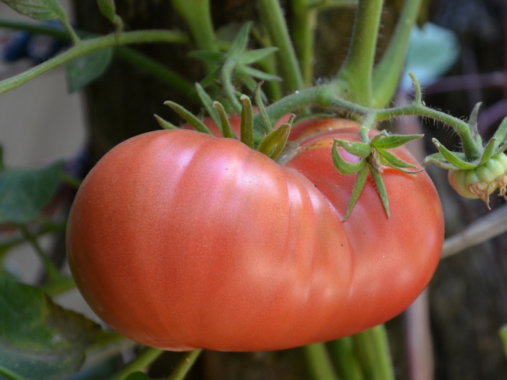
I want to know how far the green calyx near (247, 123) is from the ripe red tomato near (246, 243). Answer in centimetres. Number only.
3.9
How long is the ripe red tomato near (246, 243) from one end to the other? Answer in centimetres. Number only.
10.1
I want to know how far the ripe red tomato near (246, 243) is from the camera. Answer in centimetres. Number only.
20.6
